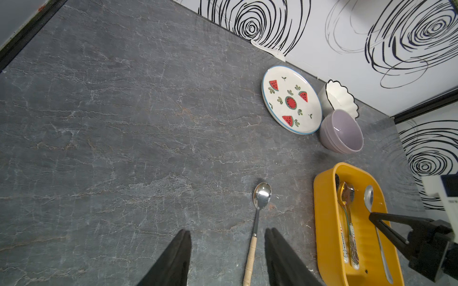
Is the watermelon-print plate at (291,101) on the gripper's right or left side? Right.
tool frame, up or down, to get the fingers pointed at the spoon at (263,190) Down.
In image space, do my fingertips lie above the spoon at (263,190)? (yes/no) No.
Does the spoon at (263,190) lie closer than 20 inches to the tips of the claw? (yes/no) Yes.
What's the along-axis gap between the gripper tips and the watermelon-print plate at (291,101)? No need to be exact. 39 centimeters.
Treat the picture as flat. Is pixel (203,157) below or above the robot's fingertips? Above.
